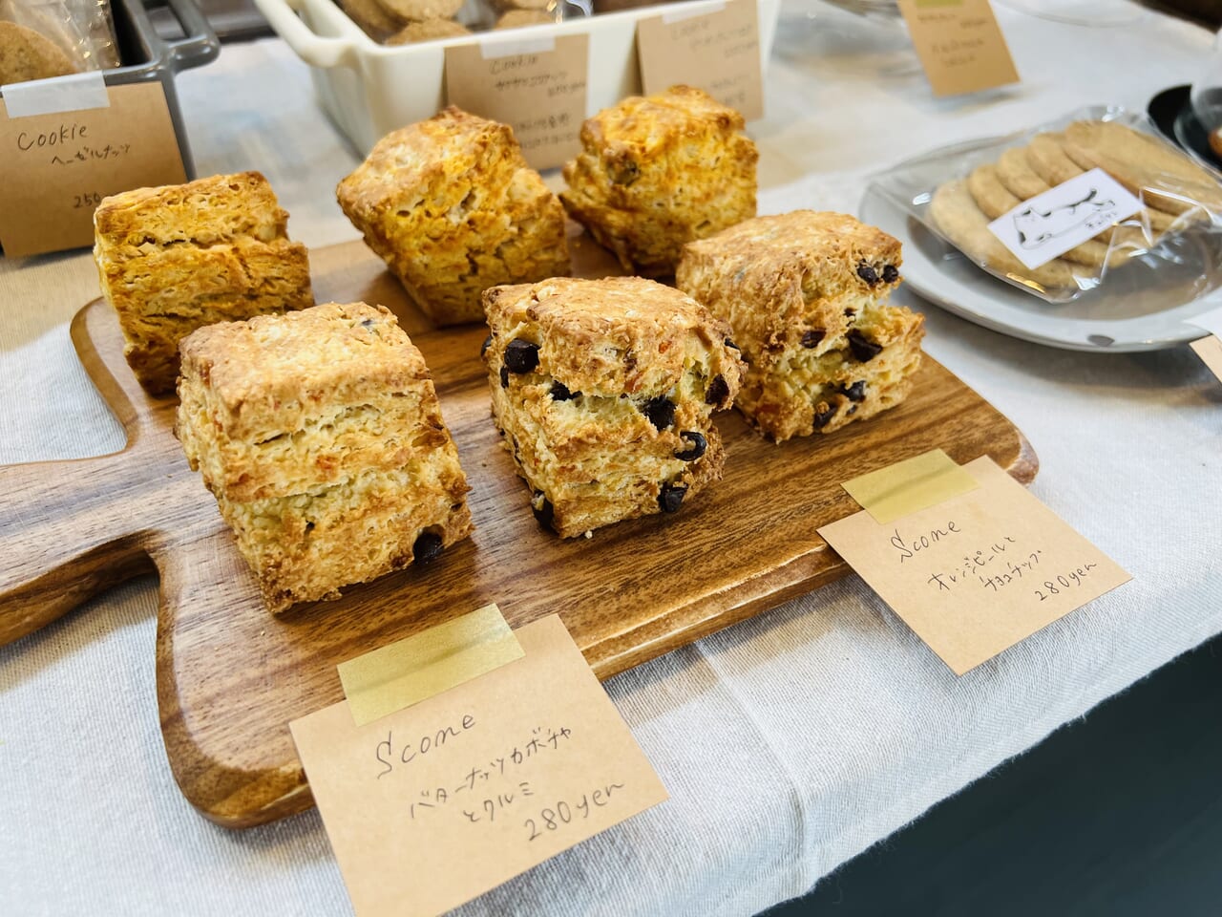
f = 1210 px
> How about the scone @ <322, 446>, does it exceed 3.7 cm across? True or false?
True
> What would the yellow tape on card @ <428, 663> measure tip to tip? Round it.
4 cm
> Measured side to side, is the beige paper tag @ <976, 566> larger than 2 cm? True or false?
True
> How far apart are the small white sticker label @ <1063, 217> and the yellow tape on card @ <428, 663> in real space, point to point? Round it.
29 cm
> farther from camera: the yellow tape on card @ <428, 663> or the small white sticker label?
The small white sticker label
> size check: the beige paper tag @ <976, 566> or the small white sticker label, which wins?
The beige paper tag
